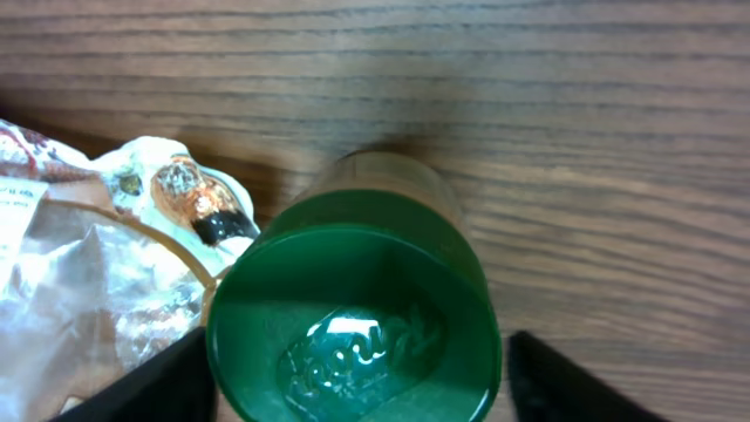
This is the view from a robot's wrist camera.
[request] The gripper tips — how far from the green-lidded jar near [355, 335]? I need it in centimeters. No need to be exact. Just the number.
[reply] 2
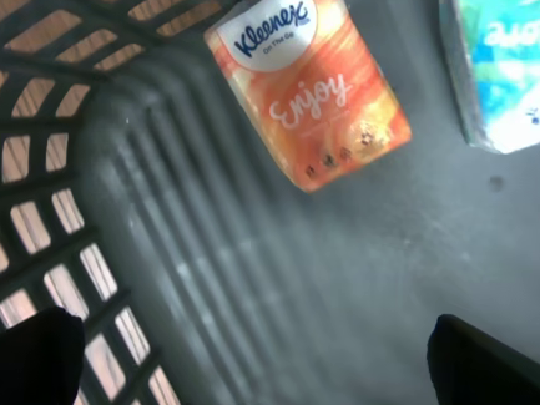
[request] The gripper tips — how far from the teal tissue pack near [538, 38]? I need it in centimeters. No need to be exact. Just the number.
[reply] 14
